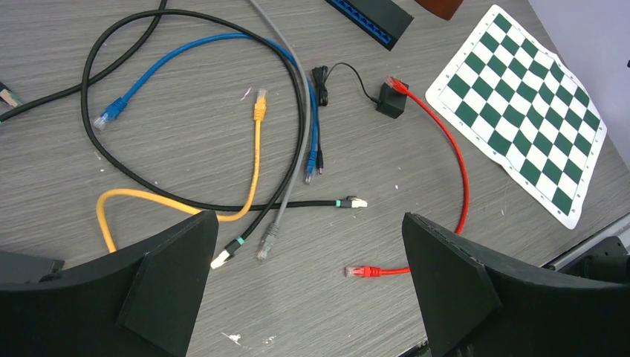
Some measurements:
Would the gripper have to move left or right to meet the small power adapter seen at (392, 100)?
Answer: The small power adapter seen at (392, 100) lies to the gripper's right.
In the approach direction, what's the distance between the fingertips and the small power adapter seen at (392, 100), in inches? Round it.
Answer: Along where the gripper points, the separation between its tips and the small power adapter seen at (392, 100) is 12 in.
